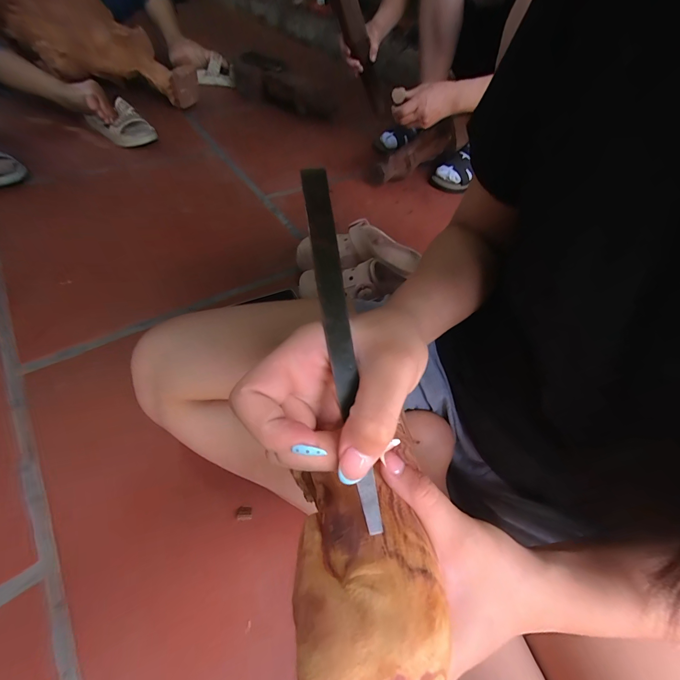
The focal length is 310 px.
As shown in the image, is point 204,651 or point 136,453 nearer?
point 204,651

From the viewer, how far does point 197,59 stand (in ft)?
3.716

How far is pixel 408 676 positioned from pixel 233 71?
1584 mm

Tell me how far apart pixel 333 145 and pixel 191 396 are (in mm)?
1130

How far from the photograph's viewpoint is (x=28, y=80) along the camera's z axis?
797 mm

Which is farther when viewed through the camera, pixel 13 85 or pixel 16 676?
pixel 13 85

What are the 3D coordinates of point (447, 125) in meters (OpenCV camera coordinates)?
(0.302, -0.604, 0.866)

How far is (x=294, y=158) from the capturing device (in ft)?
3.426

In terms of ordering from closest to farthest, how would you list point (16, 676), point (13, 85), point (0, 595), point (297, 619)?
point (297, 619), point (16, 676), point (0, 595), point (13, 85)

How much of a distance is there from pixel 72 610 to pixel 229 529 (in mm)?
152

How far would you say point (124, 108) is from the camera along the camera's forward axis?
819 millimetres

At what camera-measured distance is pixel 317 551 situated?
5.52 inches

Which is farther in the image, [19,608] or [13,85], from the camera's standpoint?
[13,85]

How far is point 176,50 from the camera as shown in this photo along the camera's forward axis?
110.5 centimetres

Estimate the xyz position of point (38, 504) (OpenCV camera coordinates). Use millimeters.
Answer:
(-338, 184, 344)

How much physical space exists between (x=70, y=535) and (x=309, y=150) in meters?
1.185

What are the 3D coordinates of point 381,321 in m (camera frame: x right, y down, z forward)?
(0.023, -0.010, 0.170)

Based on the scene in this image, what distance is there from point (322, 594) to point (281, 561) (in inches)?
10.57

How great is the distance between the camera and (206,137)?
91.1 centimetres

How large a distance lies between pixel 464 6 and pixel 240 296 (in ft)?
3.245

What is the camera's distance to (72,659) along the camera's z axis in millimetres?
281

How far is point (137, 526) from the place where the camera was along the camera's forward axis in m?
0.340

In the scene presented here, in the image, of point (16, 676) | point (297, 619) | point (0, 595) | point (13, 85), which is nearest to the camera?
point (297, 619)
